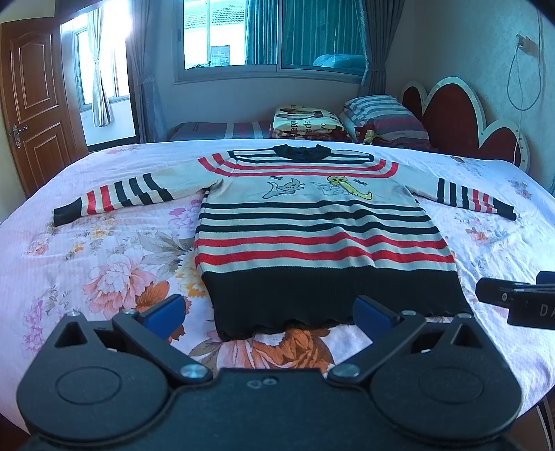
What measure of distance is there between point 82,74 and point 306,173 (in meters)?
4.366

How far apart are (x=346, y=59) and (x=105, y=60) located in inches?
132.60

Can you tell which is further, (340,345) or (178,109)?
(178,109)

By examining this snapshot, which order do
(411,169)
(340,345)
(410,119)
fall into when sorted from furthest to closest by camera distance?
(410,119) > (411,169) > (340,345)

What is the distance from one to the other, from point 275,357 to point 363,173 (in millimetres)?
511

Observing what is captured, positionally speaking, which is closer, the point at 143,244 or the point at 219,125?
the point at 143,244

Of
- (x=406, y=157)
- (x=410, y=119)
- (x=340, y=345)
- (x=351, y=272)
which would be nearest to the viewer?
(x=340, y=345)

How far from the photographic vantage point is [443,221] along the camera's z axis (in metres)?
0.464

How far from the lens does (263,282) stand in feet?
1.054

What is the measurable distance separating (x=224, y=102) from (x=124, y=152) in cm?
148.5

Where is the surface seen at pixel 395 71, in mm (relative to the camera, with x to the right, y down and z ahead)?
(1119, -1478, 1790)

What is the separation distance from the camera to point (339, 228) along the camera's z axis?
41.0cm

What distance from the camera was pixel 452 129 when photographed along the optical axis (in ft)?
4.610

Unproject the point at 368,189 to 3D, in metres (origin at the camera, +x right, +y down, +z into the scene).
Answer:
(0.216, -0.104, 0.542)

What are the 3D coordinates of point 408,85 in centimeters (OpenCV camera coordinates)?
(123.5, -135.9, 180.1)

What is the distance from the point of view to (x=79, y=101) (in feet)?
9.345

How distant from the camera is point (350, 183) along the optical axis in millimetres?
562

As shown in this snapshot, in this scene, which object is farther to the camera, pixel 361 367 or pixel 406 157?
pixel 406 157

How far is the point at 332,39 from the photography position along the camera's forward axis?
1878mm

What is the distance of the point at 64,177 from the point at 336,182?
2.521 feet

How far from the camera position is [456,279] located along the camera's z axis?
328mm

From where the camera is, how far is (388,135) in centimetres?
151.3

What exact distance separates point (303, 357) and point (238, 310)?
0.293 ft
